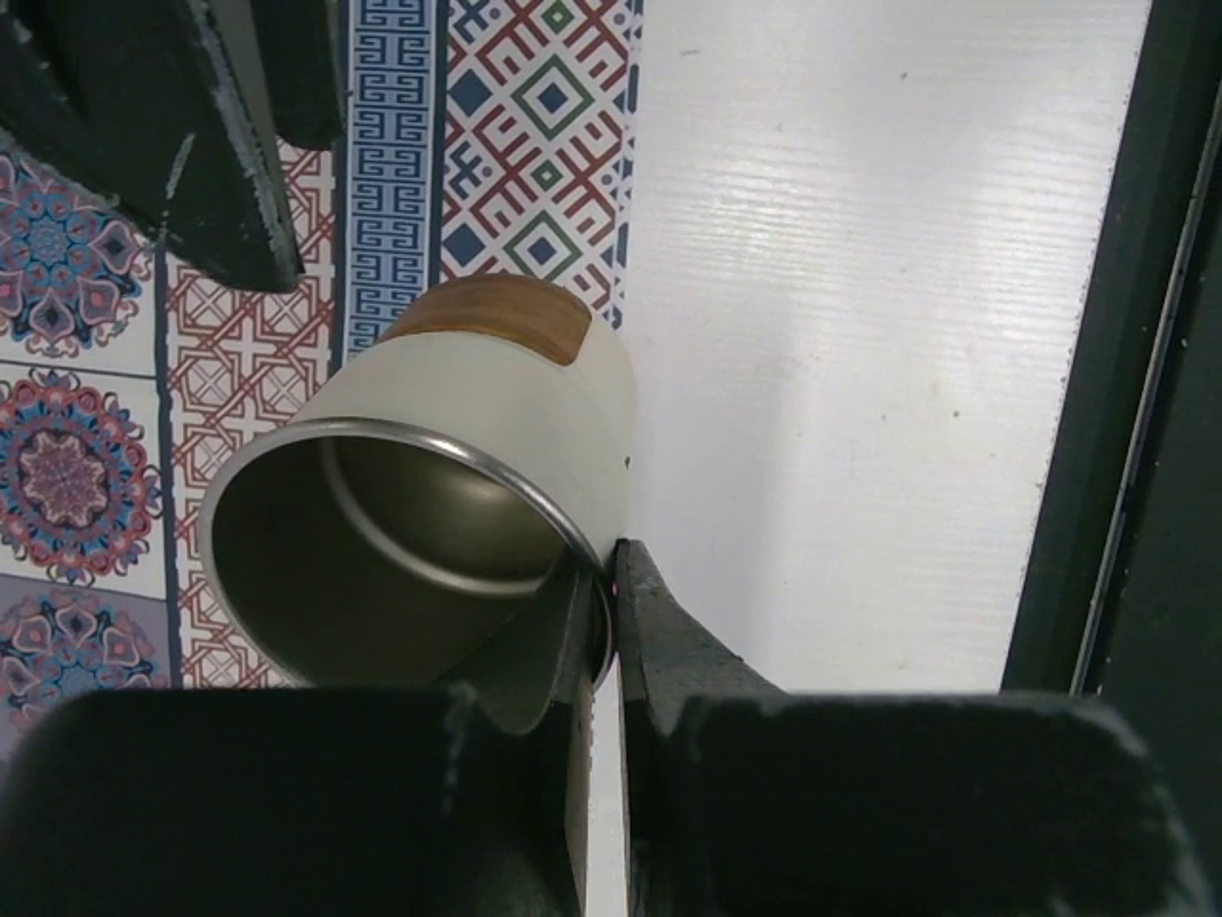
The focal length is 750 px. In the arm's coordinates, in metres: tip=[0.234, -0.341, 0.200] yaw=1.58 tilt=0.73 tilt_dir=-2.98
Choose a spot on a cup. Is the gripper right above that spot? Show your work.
Cup: at (384, 530)
Spot straight below the gripper: (673, 439)
Gap right in the picture ≈ -0.056 m
Gap up in the picture ≈ -0.001 m
Picture right, in the arm's axes = (cos(yaw), sin(yaw)) = (cos(1.58), sin(1.58)) = (-0.009, 1.000)
Picture up, in the arm's axes = (-sin(yaw), cos(yaw)) = (-1.000, -0.009)
Move = gap right * picture right + gap up * picture up = -0.056 * (-0.009, 1.000) + (-0.001) * (-1.000, -0.009) = (0.002, -0.056) m
New position = tip + move = (0.234, -0.341) + (0.002, -0.056) = (0.236, -0.397) m
Length of the move = sqrt(0.002^2 + (-0.056)^2) = 0.056 m
Lined up (within 0.02 m)? 0.056 >= 0.02, so no
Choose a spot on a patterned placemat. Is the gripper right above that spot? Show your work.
Patterned placemat: at (482, 161)
Spot straight below the gripper: (673, 439)
Gap right in the picture ≈ -0.082 m
Gap up in the picture ≈ 0.119 m
Picture right, in the arm's axes = (cos(yaw), sin(yaw)) = (cos(1.58), sin(1.58)) = (-0.009, 1.000)
Picture up, in the arm's axes = (-sin(yaw), cos(yaw)) = (-1.000, -0.009)
Move = gap right * picture right + gap up * picture up = -0.082 * (-0.009, 1.000) + 0.119 * (-1.000, -0.009) = (-0.118, -0.083) m
New position = tip + move = (0.234, -0.341) + (-0.118, -0.083) = (0.116, -0.424) m
Length of the move = sqrt((-0.118)^2 + (-0.083)^2) = 0.144 m
Lined up (within 0.02 m)? 0.144 >= 0.02, so no
